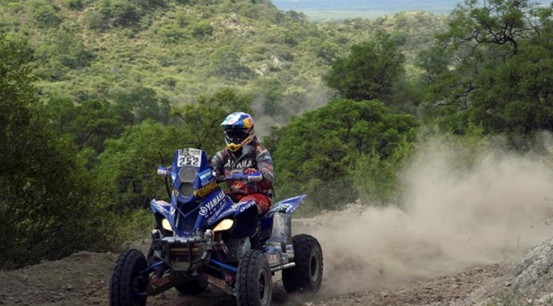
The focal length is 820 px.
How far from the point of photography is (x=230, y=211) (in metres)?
10.3

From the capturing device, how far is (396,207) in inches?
702

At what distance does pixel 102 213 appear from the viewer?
18229mm

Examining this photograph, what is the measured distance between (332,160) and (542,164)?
85.4ft

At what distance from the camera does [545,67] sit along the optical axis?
128 ft

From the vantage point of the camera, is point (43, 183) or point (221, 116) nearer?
point (43, 183)

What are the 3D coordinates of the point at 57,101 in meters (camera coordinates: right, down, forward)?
(-14.88, -3.47, 55.57)

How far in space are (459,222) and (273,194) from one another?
5964mm

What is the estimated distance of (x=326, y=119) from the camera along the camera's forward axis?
49.3m

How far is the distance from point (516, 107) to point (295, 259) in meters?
29.0

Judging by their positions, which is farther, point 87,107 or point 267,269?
point 87,107

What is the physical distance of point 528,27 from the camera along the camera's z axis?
45.1 meters

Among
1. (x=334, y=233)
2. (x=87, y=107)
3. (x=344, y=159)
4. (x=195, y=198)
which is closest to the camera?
(x=195, y=198)

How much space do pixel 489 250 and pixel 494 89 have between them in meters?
27.0

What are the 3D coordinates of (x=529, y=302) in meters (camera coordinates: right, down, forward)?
(2.32, 1.37, 7.44)

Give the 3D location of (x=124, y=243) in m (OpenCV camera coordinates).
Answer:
(-3.38, 2.02, 18.17)

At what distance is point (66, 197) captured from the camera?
58.4 feet

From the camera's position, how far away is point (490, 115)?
39.5 m

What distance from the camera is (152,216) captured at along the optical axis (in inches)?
1269

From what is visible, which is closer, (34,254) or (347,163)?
(34,254)

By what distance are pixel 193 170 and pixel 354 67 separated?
51.7 m

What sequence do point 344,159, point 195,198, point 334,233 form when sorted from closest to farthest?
point 195,198 < point 334,233 < point 344,159

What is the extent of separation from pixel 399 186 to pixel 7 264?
991cm
